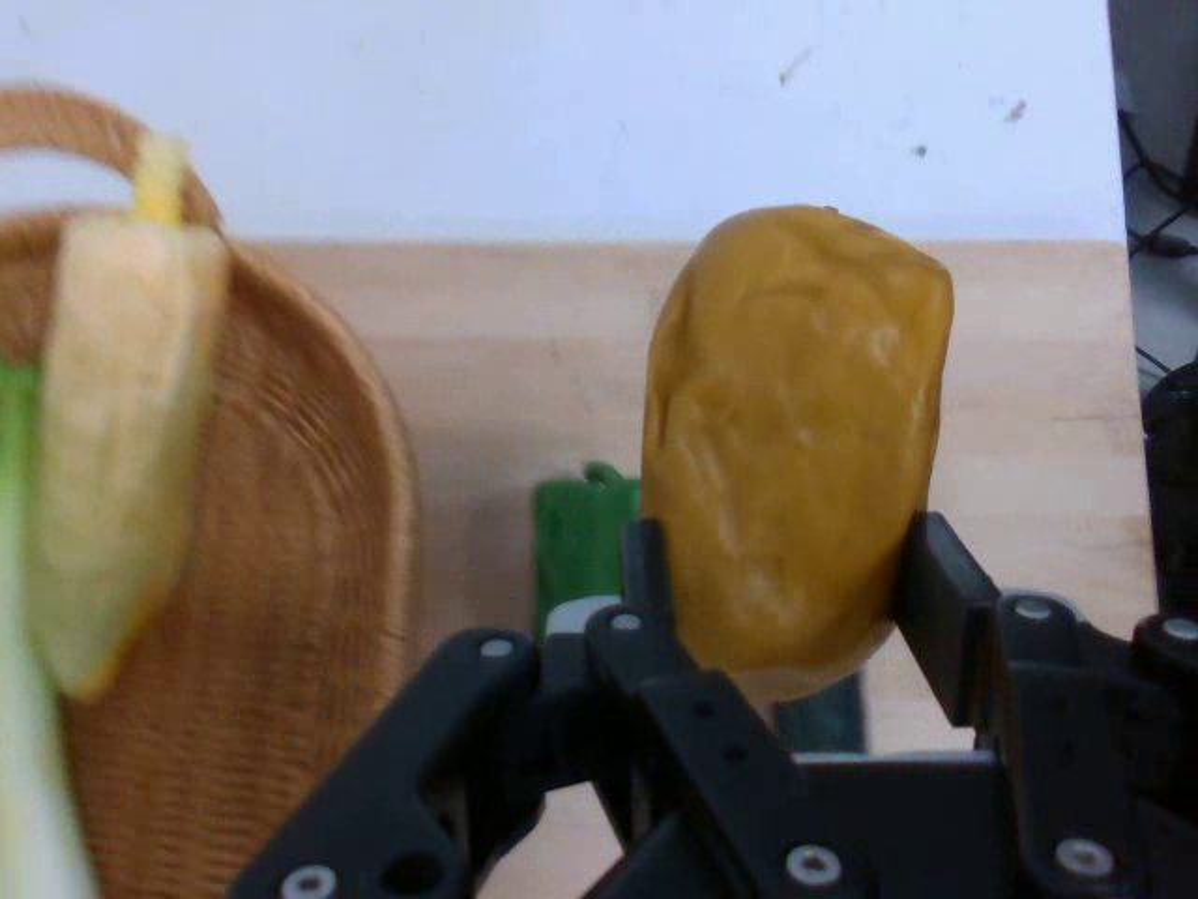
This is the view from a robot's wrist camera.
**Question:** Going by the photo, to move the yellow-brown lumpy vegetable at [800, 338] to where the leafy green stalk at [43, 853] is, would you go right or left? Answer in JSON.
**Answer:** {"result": "left"}

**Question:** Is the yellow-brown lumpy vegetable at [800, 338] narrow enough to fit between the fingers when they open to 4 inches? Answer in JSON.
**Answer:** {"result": true}

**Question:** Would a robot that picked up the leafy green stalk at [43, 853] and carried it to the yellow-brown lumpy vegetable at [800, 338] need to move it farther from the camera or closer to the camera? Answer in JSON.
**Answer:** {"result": "closer"}

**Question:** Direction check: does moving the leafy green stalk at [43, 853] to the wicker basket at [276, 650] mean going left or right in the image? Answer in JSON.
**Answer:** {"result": "right"}

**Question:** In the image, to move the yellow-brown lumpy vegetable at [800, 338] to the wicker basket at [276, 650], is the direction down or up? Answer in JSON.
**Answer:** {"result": "down"}

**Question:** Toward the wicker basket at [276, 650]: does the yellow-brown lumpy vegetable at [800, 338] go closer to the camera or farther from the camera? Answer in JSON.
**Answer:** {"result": "farther"}

